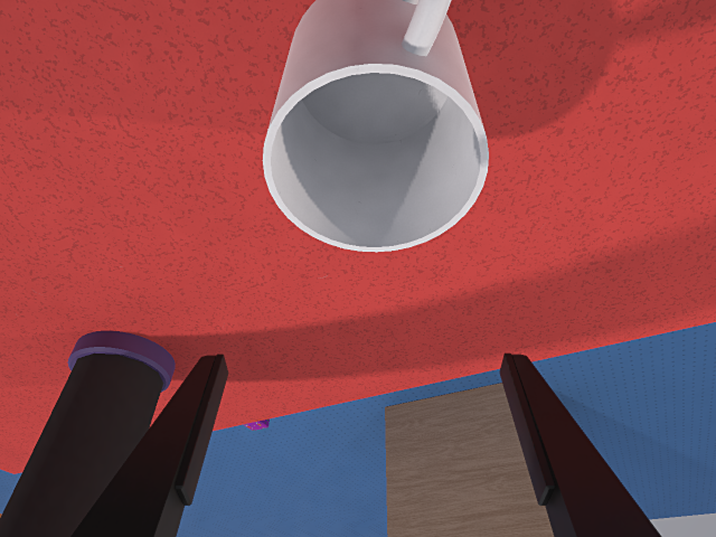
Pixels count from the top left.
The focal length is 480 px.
At what distance from the camera does the mug at (375, 126) appear?
A) 6.9 inches
B) 15.4 inches
C) 22.9 inches
D) 10.3 inches
Answer: D)
How far is the spot at (464, 228) from where the picture was taken?
A) 12.7 inches
B) 6.0 inches
Answer: A)
Can you tell how far the spot at (2, 339) is from the camera?
A) 11.4 inches
B) 17.1 inches
Answer: B)
Would you say the spot at (621, 112) or the spot at (686, 13) is farther from the camera?
A) the spot at (621, 112)
B) the spot at (686, 13)
Answer: A)
What is the distance between the camera and the spot at (480, 420)?
A) 82.3 inches
B) 41.8 inches
Answer: A)
How far is the spot at (227, 94) from me, looking through this camera?
A) 10.0 inches
B) 41.8 inches
C) 20.4 inches
Answer: A)
The mug at (375, 126) and the spot at (621, 112): distance?
A) 5.2 inches
B) 9.2 inches
C) 3.0 inches
D) 16.1 inches
Answer: A)
